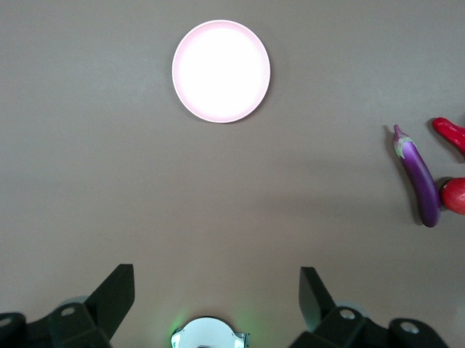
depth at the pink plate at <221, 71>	58 cm
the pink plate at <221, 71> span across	20 cm
